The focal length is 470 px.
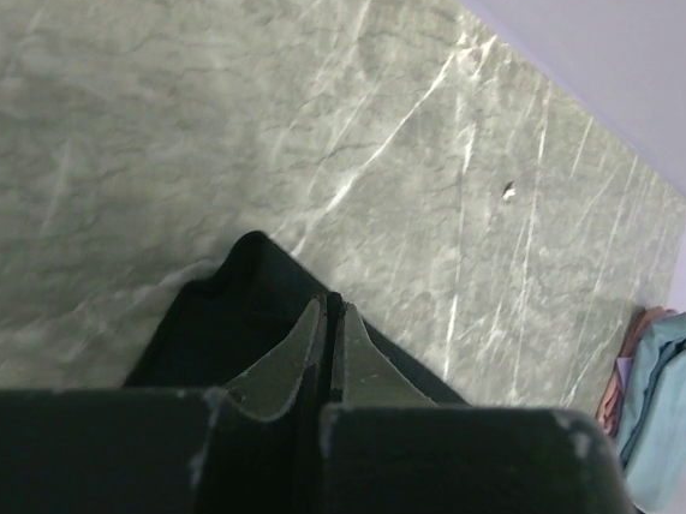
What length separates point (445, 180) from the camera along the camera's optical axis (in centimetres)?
28.0

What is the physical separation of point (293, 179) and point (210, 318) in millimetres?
68

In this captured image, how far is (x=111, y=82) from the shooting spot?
0.496 feet

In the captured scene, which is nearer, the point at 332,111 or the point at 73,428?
the point at 73,428

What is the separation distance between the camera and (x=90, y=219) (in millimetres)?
154

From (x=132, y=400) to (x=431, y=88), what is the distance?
25.4 cm

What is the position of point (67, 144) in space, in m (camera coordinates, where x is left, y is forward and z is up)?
(0.085, 0.146, 0.035)

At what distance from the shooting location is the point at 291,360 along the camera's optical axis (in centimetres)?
9.6

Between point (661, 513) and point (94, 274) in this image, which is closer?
point (94, 274)

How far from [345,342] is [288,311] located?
0.346ft

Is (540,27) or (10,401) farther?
(540,27)

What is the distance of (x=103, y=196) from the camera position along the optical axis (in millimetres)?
156

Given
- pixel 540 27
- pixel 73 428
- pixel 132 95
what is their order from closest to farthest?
pixel 73 428 → pixel 132 95 → pixel 540 27

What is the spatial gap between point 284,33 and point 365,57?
0.154ft

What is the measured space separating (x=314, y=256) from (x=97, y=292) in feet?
0.307

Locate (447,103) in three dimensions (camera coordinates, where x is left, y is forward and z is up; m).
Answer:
(-0.060, 0.269, 0.088)

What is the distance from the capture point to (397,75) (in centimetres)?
23.7

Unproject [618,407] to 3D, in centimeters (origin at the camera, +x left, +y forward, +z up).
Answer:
(-34.9, 58.3, -19.1)

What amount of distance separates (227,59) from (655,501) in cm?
83.9

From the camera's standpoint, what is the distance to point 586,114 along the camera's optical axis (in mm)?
401

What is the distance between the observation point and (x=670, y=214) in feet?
2.189

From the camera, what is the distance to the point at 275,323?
0.677 feet

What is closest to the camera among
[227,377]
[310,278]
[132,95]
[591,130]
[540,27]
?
[132,95]
